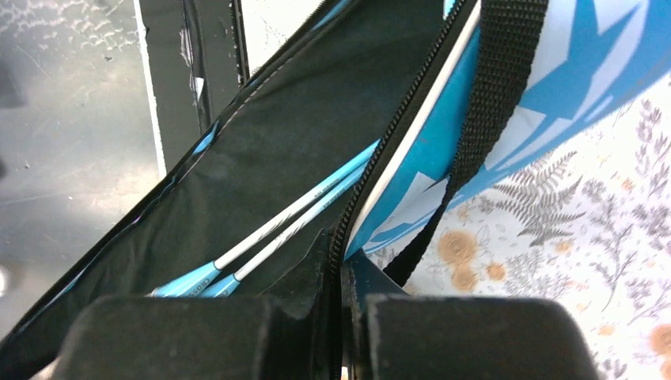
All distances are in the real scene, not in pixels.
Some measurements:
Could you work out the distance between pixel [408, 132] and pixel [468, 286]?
approx 382mm
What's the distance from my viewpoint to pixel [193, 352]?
Close to 31mm.
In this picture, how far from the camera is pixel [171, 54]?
It's 432mm away.
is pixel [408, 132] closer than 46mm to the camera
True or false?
false
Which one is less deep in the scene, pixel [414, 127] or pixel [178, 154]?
Pixel [414, 127], it seems.
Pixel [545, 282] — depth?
That's 408mm.
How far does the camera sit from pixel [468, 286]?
Approximately 423mm.
